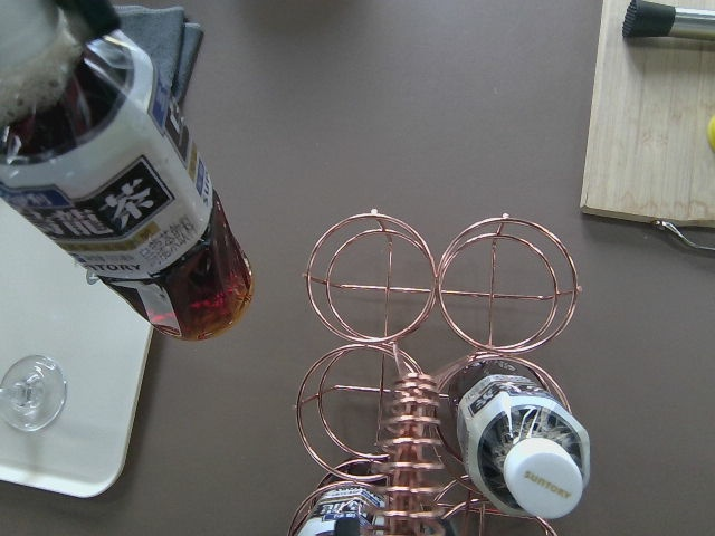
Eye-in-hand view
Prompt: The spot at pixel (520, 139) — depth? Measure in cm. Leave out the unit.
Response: 49.0

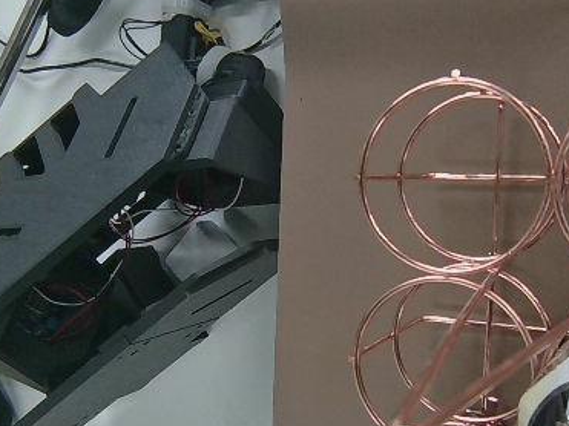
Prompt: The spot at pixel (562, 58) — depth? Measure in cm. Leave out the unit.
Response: 40.7

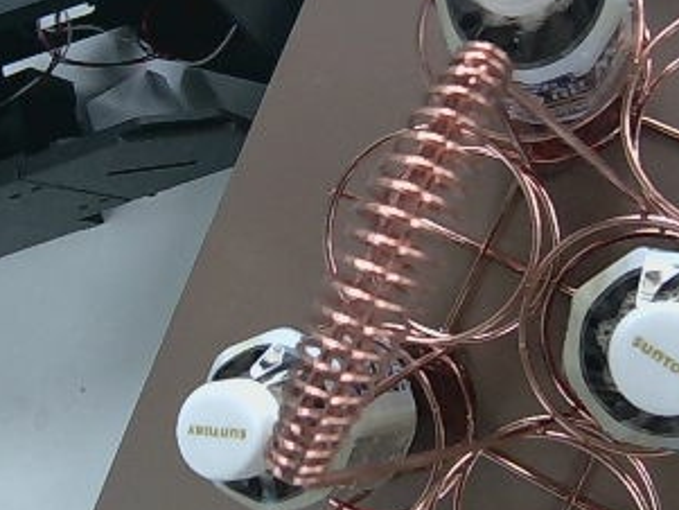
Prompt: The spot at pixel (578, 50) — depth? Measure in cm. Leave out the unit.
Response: 33.6

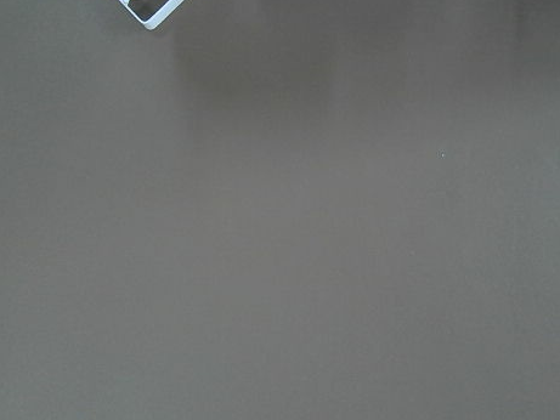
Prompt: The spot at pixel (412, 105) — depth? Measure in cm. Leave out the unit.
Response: 40.5

